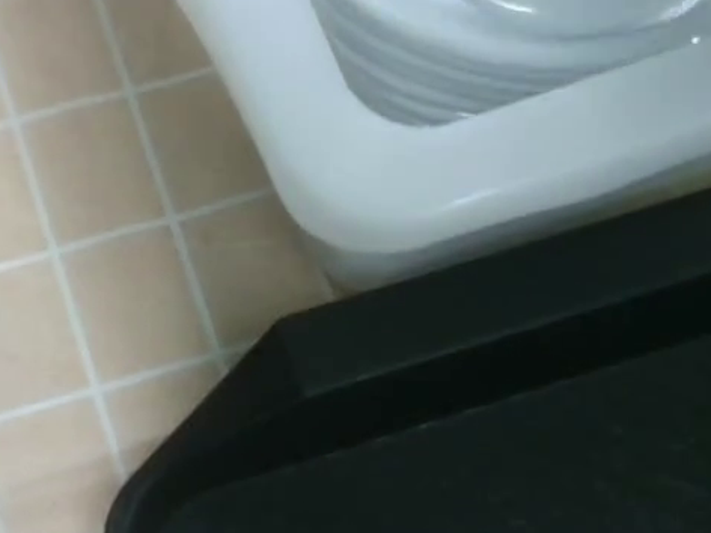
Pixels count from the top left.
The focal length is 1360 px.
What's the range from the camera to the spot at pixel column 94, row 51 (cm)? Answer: 45.5 centimetres
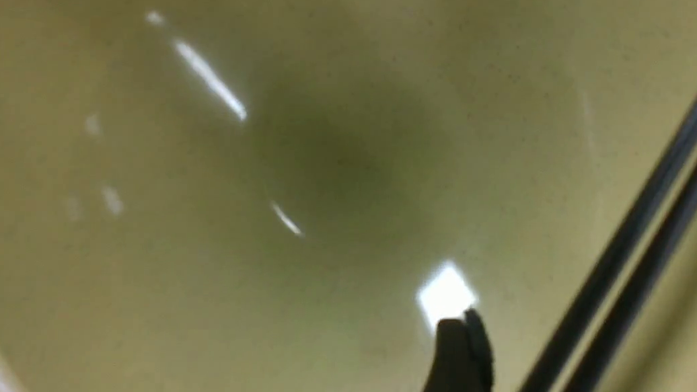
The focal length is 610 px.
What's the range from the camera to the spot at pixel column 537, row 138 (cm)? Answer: 19.7 centimetres
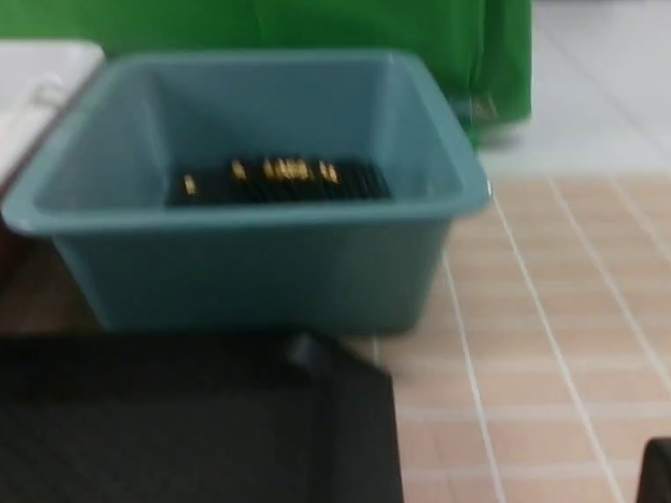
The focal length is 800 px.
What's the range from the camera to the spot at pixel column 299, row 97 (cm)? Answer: 62.1 centimetres
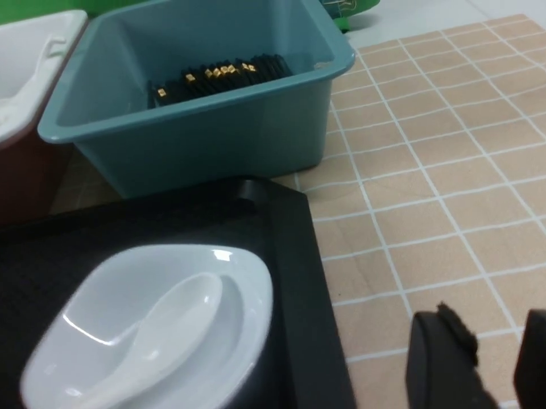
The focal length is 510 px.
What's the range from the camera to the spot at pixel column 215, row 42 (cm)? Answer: 59.7 centimetres
